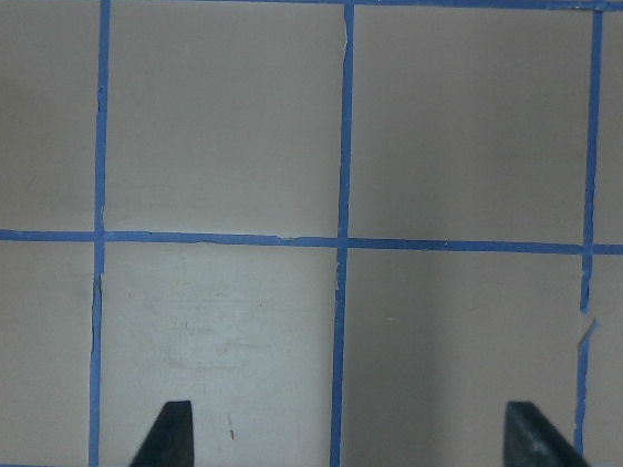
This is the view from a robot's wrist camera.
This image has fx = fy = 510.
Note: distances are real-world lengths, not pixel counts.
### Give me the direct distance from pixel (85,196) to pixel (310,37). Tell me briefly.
approx 270mm

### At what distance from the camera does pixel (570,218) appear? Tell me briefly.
About 502mm from the camera.

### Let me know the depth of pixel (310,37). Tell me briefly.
496mm from the camera.

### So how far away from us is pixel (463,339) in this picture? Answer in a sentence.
The camera is 505mm from pixel (463,339).

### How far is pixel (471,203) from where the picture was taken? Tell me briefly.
About 501mm.

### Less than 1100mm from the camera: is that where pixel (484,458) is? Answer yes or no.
yes

